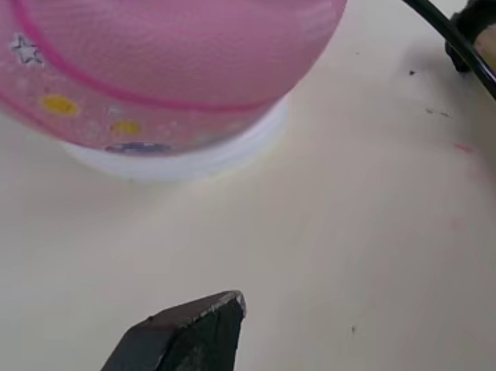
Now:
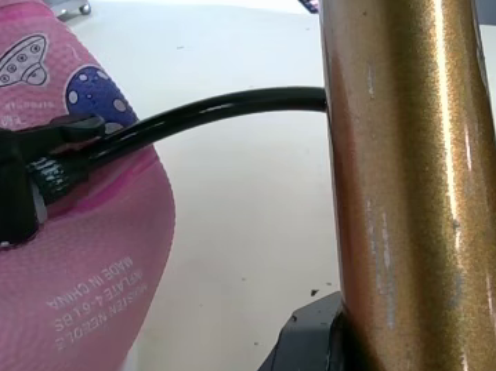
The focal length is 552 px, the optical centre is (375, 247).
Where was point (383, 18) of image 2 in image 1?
out of view
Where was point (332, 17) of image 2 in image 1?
out of view
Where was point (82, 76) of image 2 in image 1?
out of view
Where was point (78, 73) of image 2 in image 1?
out of view
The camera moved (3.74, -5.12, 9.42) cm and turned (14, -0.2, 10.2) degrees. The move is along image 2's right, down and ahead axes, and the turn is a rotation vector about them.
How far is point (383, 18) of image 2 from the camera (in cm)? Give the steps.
Same point in image 1: out of view, so can't triangulate
Depth ≈ 8.0 cm
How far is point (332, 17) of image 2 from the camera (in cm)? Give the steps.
Same point in image 1: out of view, so can't triangulate
Depth ≈ 8.5 cm
